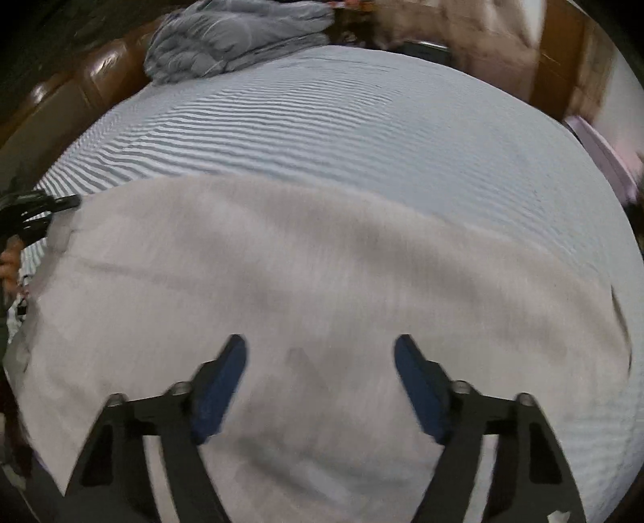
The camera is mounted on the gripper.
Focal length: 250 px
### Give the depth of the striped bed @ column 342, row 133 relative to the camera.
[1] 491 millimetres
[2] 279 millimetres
2

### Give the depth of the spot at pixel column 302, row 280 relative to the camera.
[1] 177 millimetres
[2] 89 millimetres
1

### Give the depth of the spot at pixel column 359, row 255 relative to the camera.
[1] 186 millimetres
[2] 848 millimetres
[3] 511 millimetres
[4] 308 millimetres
1

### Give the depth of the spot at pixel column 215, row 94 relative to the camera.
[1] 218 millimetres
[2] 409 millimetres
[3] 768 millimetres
2

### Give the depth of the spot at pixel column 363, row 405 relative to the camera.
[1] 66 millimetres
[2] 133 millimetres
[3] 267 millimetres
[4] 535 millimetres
2

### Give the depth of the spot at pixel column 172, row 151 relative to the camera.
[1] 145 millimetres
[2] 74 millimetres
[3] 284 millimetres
3

